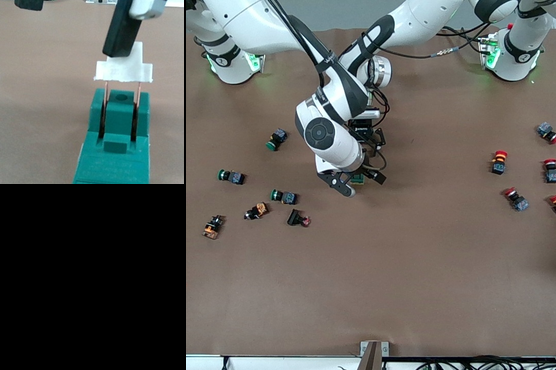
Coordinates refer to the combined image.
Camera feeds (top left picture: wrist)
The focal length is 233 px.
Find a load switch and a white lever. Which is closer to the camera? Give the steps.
Load switch: pixel (110, 174), depth ≈ 13.4 cm
White lever: pixel (124, 69), depth ≈ 16.4 cm
Depths: 13.4 < 16.4
Closer to the camera: load switch
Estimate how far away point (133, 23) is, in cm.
15.5
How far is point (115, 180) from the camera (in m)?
0.131
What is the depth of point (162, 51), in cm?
37.2
